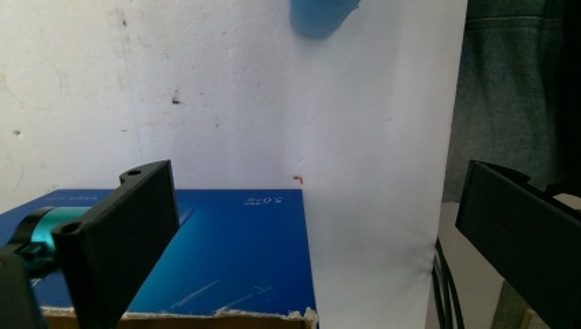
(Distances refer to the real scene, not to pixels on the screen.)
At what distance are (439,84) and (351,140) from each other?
9.3 centimetres

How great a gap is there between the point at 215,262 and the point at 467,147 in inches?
12.36

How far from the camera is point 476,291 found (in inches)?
42.39

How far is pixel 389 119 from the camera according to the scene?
0.906 feet

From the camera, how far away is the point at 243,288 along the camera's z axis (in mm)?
156

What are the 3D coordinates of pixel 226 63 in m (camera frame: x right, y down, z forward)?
(-0.056, -0.089, 0.262)

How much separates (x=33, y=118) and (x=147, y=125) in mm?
105

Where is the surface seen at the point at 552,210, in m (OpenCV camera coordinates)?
(0.058, 0.010, 0.065)

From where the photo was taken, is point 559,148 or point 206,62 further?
point 559,148

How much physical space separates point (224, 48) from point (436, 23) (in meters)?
0.18

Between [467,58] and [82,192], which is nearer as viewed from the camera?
[82,192]

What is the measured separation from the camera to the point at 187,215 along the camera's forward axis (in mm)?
238

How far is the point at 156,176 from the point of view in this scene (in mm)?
87

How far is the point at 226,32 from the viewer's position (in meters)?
0.26

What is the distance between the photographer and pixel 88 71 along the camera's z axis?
0.26m

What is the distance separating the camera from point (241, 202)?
0.26m

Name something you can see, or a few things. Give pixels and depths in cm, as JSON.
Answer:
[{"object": "box", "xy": [233, 252], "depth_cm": 18.8}, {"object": "bottle", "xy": [322, 17], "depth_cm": 25.2}]

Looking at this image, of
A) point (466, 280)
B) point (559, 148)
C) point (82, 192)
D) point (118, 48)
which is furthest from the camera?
point (466, 280)
